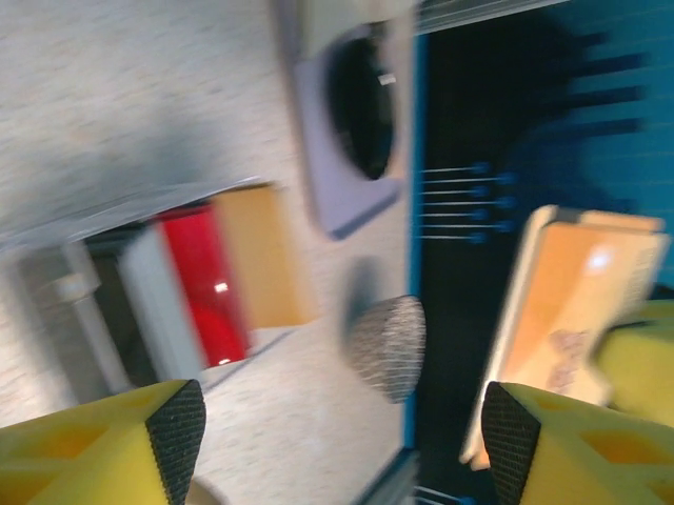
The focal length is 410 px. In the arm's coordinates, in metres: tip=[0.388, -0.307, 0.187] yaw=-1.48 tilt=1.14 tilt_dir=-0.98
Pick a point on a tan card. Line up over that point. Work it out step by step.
Tan card: at (569, 306)
Spot straight below the gripper: left of the image
Offset right in the image: about 0.066 m
Offset up in the image: about 0.016 m
Image right, in the arm's axes = (cos(yaw), sin(yaw)) = (cos(-1.48), sin(-1.48)) = (0.091, -0.996)
Image up, in the arm's axes = (-sin(yaw), cos(yaw)) = (0.996, 0.091)
Move = offset right * image right + offset up * image up = 0.066 * (0.091, -0.996) + 0.016 * (0.996, 0.091) = (0.022, -0.064) m
New position = tip + move = (0.388, -0.307) + (0.022, -0.064) = (0.410, -0.371) m
Length of the move = sqrt(0.022^2 + (-0.064)^2) = 0.068 m
Lined up already (within 0.02 m)? 0.068 >= 0.02, so no
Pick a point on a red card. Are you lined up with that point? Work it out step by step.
Red card: at (216, 279)
Spot straight below the gripper: left of the image
Offset right in the image: about 0.077 m
Offset up in the image: about 0.016 m
Image right, in the arm's axes = (cos(yaw), sin(yaw)) = (cos(-1.48), sin(-1.48)) = (0.091, -0.996)
Image up, in the arm's axes = (-sin(yaw), cos(yaw)) = (0.996, 0.091)
Move = offset right * image right + offset up * image up = 0.077 * (0.091, -0.996) + 0.016 * (0.996, 0.091) = (0.023, -0.075) m
New position = tip + move = (0.388, -0.307) + (0.023, -0.075) = (0.411, -0.382) m
Length of the move = sqrt(0.023^2 + (-0.075)^2) = 0.078 m
Lined up (within 0.02 m)? 0.078 >= 0.02, so no
